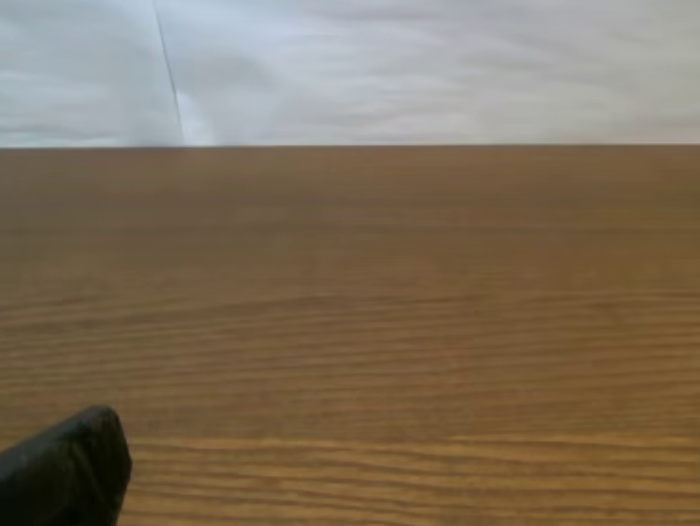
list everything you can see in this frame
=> A brown wood-grain surface, a whitish backdrop behind it, and a dark fingertip-like part at the lower left.
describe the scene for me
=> The view is mostly a bare brown wood-grain surface with nothing sitting on it. Behind its far edge is a pale, slightly wrinkled backdrop with a thin line running down it toward the left. A dark piece, probably part of the gripper, pokes in at the bottom-left corner.
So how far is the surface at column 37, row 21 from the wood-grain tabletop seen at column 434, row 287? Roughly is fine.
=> 46 cm
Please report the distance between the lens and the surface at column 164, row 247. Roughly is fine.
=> 49 cm
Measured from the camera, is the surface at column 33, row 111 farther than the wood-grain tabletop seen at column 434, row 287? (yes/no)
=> yes
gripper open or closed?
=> Can't tell, only one dark finger-like part shows.
